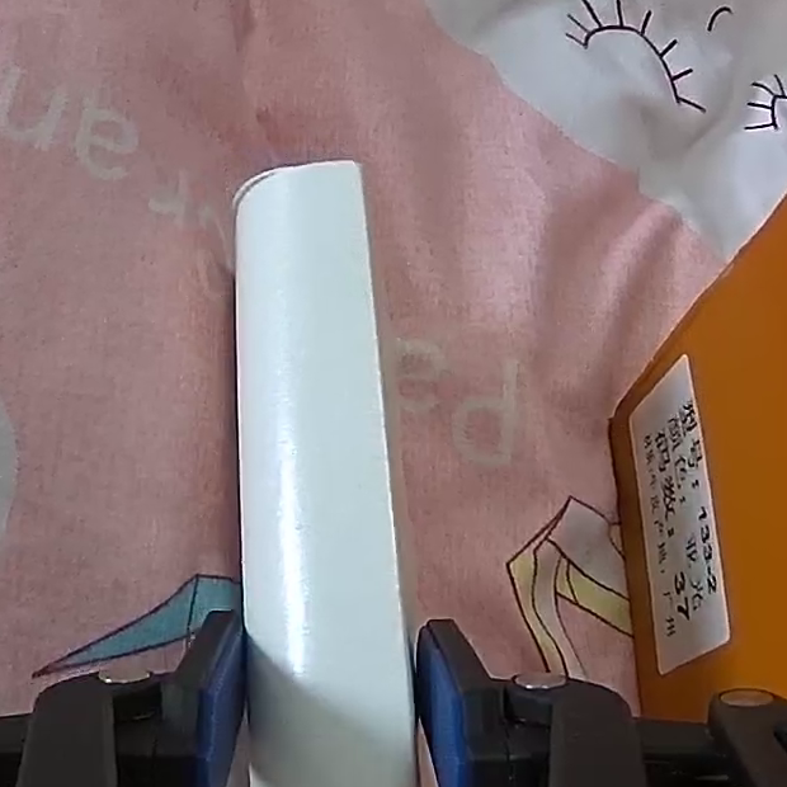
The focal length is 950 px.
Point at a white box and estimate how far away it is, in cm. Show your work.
Position in the image: (319, 455)
Endpoints: (242, 538), (398, 528)
Size in the image = √((398 - 242)² + (538 - 528)²) = 156 px
Physical size ≈ 2.5 cm
Distance = focal length · physical size / size in the image = 950 · 2.5 / 156 = 15.2 cm
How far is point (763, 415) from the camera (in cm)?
18.0
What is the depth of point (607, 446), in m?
0.241
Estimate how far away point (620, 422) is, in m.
0.243
